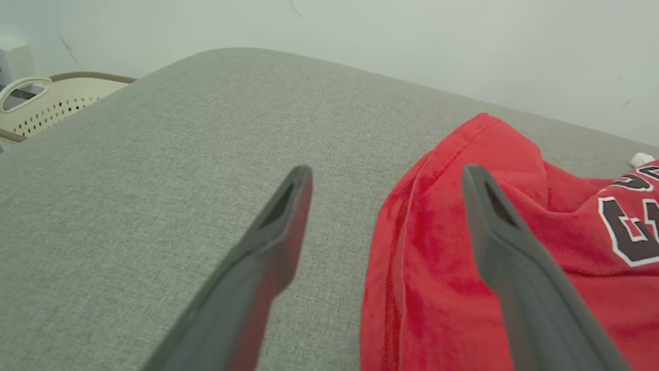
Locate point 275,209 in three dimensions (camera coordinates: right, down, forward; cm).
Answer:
(-1.2, 0.5, 9.2)

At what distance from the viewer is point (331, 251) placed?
0.717 feet

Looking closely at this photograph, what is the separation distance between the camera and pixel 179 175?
259mm

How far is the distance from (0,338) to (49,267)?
0.04 m

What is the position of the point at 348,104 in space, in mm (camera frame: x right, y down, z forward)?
(18, -76, 353)

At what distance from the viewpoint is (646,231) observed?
20.2cm

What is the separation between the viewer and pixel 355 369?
6.97 inches

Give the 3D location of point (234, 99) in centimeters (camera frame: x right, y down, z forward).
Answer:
(-8.3, -7.7, 34.4)

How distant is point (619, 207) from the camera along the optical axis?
20.4cm

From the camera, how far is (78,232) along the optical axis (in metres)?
0.22

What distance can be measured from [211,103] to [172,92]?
4.6 cm

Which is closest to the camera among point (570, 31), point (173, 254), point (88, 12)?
point (173, 254)

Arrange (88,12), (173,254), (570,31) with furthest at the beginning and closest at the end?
(88,12), (570,31), (173,254)

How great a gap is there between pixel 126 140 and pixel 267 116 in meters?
0.10

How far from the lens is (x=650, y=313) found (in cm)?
18.0

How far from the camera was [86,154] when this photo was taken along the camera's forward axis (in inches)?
10.90

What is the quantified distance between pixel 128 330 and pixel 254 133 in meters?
0.16

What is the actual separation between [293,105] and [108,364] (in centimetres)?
22.9

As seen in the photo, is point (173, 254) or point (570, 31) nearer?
point (173, 254)

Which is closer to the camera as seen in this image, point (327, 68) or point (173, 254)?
point (173, 254)

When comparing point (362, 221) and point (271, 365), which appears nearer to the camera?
point (271, 365)

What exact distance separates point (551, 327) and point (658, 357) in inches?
6.92

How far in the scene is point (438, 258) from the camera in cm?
21.2
